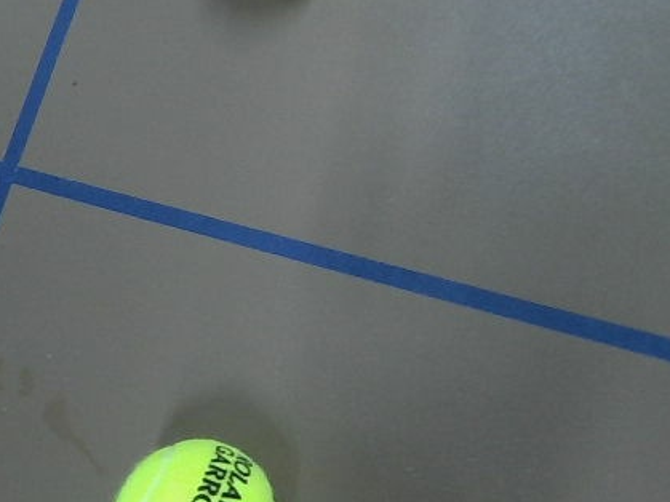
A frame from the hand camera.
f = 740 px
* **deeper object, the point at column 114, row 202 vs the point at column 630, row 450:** The point at column 114, row 202
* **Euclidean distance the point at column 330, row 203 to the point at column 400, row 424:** 0.110 m
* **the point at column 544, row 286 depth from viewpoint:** 0.341 m
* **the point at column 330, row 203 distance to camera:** 0.364 m
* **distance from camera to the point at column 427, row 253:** 0.352 m
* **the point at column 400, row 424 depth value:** 0.342 m
